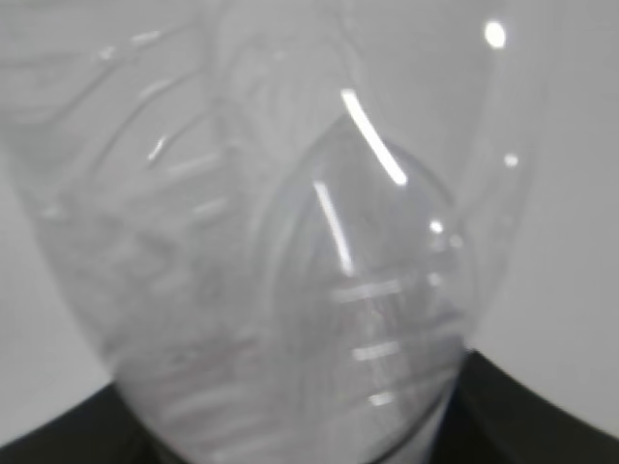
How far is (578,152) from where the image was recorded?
31.7 cm

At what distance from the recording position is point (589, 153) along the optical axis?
0.315m

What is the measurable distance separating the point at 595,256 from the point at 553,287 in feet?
0.106

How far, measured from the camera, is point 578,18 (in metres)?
0.344

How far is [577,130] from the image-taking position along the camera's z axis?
321mm

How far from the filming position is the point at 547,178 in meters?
0.316

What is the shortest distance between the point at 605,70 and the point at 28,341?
40.6 cm

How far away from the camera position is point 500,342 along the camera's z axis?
29.1 centimetres

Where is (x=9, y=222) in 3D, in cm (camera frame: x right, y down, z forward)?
(-16.9, 0.5, 26.7)

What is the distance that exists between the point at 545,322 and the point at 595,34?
0.680 ft

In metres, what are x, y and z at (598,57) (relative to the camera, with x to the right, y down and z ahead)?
(0.199, -0.109, 0.332)

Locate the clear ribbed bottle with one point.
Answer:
(291,250)

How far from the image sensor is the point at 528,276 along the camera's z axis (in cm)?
29.9

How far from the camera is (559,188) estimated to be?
313 millimetres

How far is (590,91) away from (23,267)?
377 millimetres
